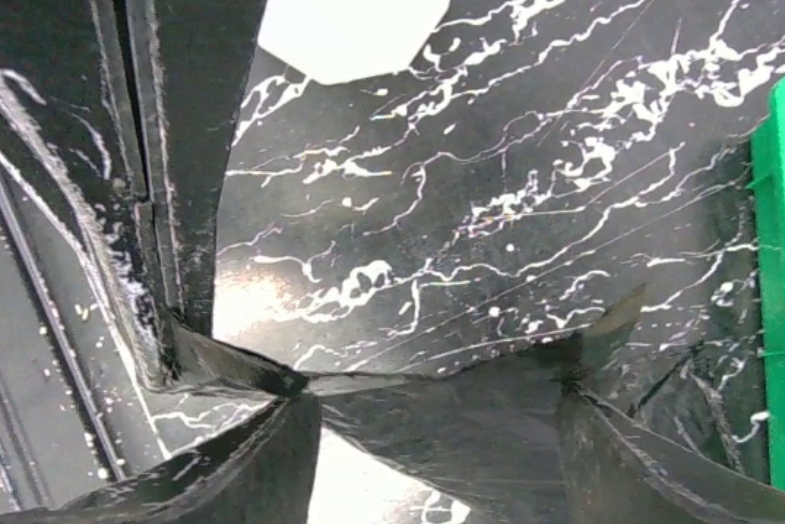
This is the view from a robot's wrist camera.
the green tray at (774, 148) along-axis offset from fingertips (cm): 25.4
lateral correction for the green tray at (774, 148): right
